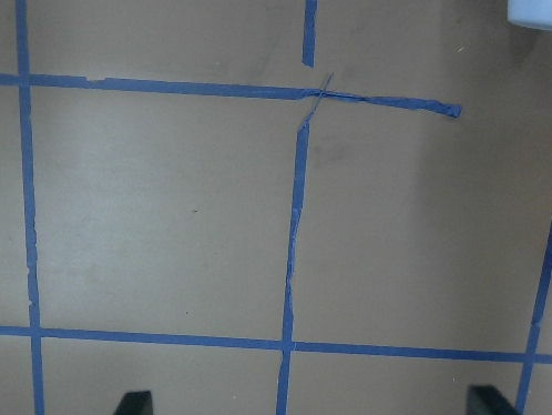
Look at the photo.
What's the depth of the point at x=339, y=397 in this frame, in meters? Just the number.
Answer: 0.519
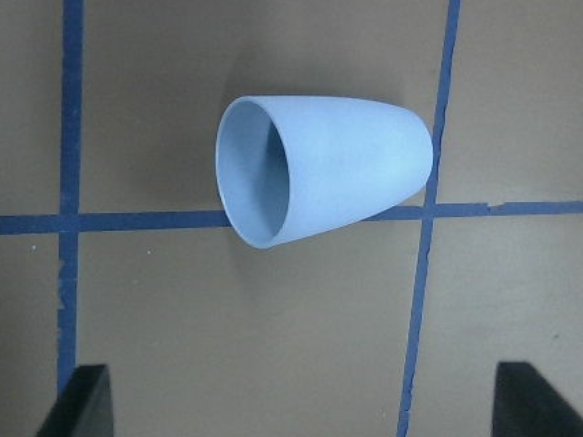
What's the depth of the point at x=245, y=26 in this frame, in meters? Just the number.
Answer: 0.335
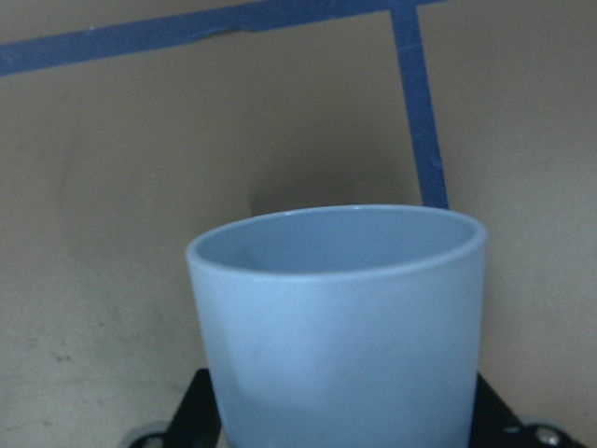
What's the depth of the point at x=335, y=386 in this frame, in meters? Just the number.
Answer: 0.096
